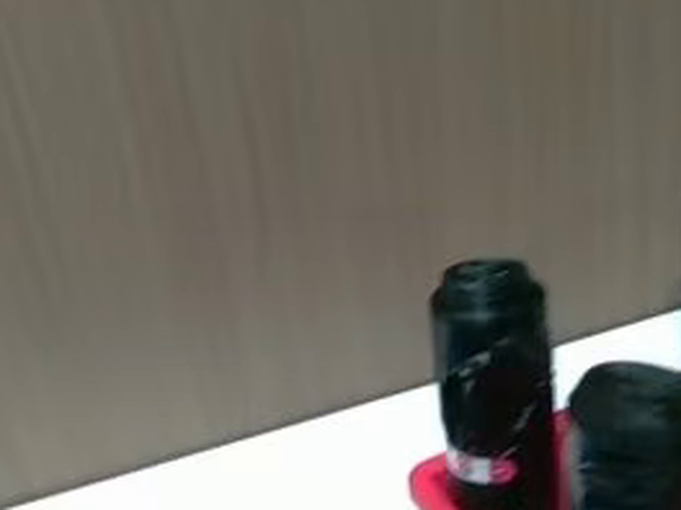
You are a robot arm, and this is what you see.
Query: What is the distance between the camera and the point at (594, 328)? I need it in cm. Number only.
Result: 63.5
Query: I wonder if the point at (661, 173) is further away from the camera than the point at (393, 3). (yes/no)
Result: Yes.
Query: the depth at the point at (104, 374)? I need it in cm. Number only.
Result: 53.3
